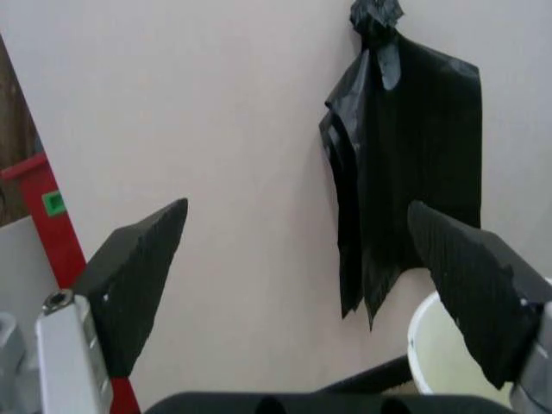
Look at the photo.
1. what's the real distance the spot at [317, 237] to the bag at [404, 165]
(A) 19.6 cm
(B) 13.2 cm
A
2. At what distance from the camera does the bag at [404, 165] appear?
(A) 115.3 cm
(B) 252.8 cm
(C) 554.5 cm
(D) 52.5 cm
D
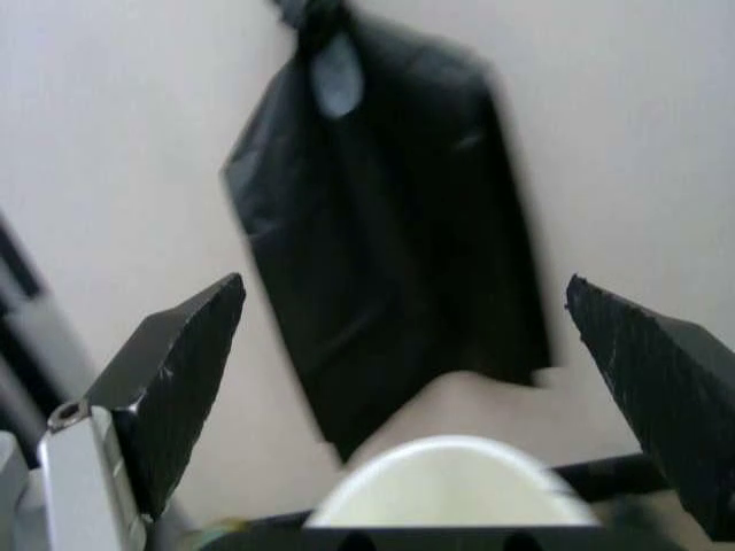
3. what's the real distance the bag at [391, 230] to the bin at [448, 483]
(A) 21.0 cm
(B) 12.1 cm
A
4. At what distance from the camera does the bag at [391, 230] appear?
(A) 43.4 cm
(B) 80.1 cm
A
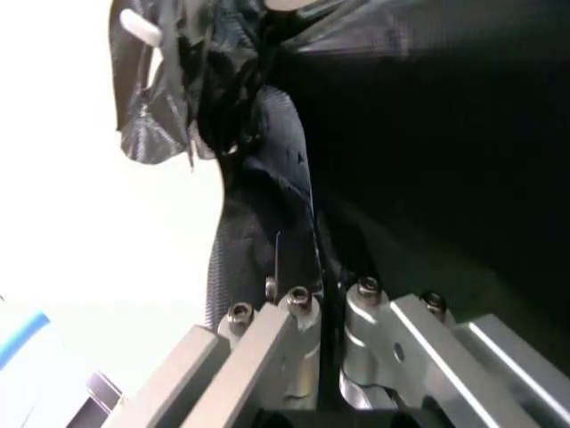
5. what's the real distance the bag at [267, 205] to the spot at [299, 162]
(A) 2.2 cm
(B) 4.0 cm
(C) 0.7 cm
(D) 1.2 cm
A
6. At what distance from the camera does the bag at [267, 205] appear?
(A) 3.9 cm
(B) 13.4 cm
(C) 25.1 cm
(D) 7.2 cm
B
